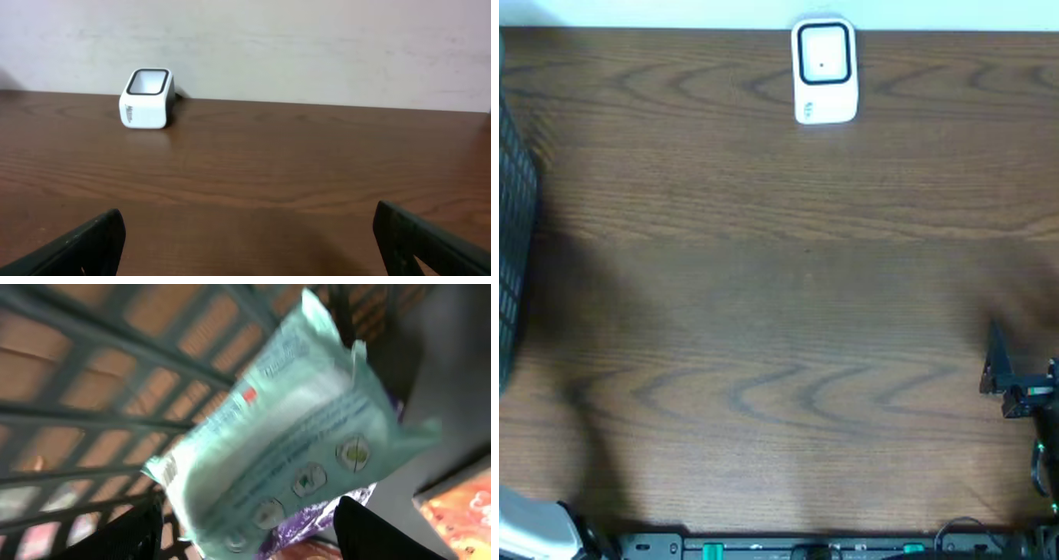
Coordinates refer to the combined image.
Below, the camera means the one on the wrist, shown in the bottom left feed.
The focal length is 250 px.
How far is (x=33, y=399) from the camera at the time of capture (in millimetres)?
73

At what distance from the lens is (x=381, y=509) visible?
8.24 inches

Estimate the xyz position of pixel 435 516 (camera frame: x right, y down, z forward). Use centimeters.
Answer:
(14.2, 7.0, 18.6)

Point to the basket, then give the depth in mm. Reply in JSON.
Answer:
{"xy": [76, 418], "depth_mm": 89}

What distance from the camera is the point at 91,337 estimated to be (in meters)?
0.07

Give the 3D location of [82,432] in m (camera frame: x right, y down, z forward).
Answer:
(-0.064, 0.004, 0.096)

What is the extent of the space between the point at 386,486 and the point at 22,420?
23.6 centimetres

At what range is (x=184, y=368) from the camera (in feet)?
0.34

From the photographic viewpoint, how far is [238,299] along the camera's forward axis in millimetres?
91

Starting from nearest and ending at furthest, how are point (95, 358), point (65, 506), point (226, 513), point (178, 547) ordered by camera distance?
1. point (95, 358)
2. point (226, 513)
3. point (65, 506)
4. point (178, 547)

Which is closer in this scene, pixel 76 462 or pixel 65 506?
pixel 76 462

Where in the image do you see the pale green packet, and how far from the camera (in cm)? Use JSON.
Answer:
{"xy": [285, 442], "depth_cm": 8.8}

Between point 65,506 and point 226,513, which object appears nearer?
point 226,513

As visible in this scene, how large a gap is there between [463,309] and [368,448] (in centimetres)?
19.2

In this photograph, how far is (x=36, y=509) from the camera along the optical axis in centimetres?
11.5

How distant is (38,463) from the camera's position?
0.308ft

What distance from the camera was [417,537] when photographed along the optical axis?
19.9 centimetres

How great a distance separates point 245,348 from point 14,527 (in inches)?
5.34

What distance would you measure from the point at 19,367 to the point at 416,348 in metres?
0.24
